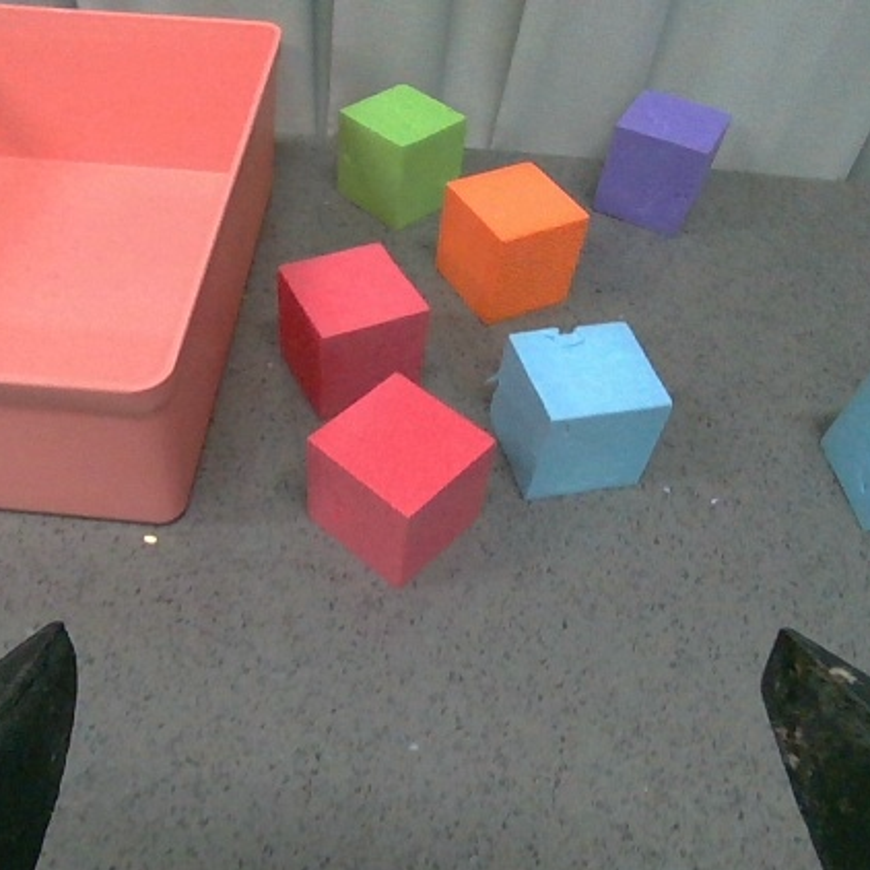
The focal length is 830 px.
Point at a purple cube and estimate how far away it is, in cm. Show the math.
Location: (664, 135)
Opposite edges: (614, 144), (705, 176)
Size in pixels = √((705 − 614)² + (176 − 144)²) = 96 px
Physical size ≈ 6.2 cm
Distance = focal length × physical size ÷ size in pixels = 830 × 6.2 ÷ 96 = 53.6 cm
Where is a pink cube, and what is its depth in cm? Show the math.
Location: (400, 464)
Opposite edges: (341, 540), (450, 408)
Size in pixels = √((450 − 341)² + (540 − 408)²) = 171 px
Physical size ≈ 7.8 cm
Distance = focal length × physical size ÷ size in pixels = 830 × 7.8 ÷ 171 = 37.9 cm
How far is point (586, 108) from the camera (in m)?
0.593
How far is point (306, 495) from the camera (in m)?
0.410
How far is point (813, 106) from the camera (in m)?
0.569
